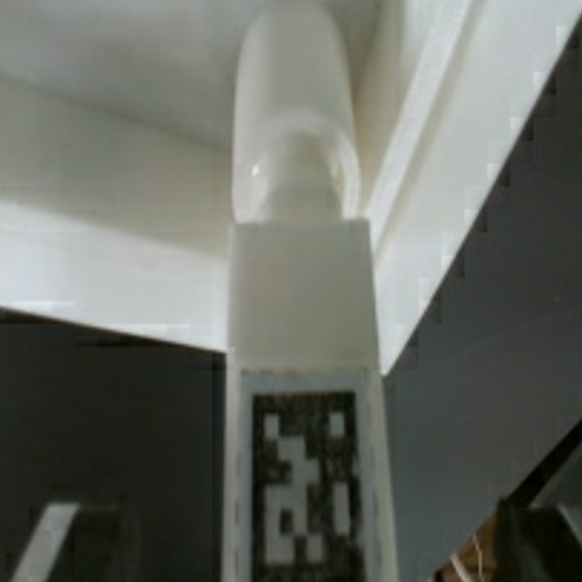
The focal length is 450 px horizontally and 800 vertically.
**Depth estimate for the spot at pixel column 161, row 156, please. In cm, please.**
13.4 centimetres.

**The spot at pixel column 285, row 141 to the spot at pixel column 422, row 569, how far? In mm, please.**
295 millimetres.

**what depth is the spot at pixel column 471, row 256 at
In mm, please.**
178 millimetres.

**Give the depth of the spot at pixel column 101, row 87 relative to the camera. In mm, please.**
130 millimetres.

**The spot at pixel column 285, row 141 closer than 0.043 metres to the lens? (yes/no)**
No.

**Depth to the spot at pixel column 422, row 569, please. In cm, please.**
34.7 centimetres.

